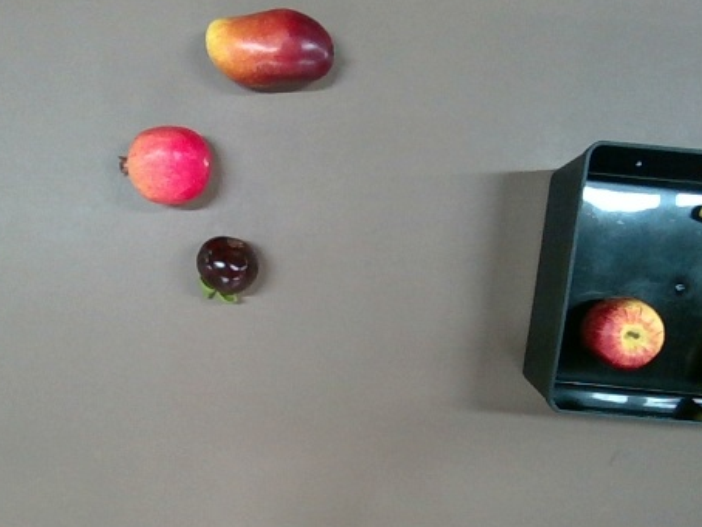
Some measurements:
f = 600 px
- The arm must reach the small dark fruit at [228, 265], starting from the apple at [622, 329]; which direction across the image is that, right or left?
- left
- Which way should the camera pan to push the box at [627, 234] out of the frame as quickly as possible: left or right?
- left
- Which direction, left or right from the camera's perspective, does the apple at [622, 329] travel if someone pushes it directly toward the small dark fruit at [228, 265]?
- left
